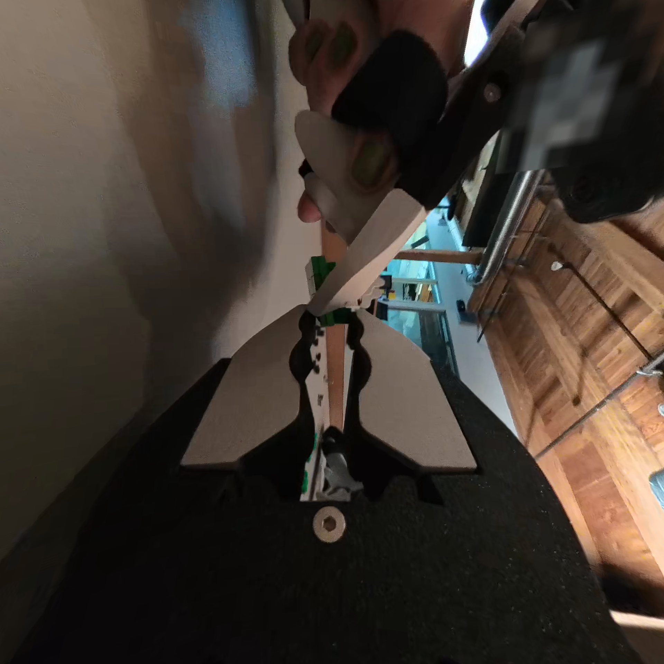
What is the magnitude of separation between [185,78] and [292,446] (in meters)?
0.112

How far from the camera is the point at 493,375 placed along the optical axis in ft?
15.828

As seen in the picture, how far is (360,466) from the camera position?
0.076 metres

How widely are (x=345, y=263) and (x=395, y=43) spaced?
68 mm

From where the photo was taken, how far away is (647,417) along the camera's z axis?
264.6cm

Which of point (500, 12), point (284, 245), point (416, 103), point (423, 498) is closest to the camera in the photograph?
point (423, 498)

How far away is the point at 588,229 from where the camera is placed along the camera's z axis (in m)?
3.096

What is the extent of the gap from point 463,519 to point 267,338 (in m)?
0.078

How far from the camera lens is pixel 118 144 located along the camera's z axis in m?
0.064

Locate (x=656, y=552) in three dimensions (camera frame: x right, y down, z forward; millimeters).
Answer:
(2450, 1662, 2103)

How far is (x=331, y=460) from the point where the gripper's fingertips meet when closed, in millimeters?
430

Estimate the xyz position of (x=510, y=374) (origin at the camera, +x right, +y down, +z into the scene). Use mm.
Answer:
(3037, 725, 4727)

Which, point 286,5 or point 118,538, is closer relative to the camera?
point 118,538

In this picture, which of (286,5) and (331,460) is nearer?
(286,5)

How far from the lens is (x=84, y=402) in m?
0.062

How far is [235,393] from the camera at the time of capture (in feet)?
0.264

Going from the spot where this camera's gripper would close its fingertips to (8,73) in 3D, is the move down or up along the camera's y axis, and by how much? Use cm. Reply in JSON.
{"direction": "up", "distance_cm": 3.2}

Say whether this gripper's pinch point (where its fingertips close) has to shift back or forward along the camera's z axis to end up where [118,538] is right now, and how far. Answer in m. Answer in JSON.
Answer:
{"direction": "back", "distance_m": 0.093}

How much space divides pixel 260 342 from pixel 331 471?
0.531m

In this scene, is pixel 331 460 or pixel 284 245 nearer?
pixel 284 245

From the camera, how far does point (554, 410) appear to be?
3.887 m

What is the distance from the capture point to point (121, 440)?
2.86 inches

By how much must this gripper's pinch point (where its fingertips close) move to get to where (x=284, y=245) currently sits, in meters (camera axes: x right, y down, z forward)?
(-0.033, -0.050, 0.048)

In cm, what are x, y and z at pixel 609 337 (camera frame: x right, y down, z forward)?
(313.6, 5.7, 315.1)

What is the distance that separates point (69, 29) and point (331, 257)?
0.963 ft

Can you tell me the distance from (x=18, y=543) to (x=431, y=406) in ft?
0.300

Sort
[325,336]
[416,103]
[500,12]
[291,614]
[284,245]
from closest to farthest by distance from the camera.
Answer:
[291,614]
[416,103]
[500,12]
[284,245]
[325,336]
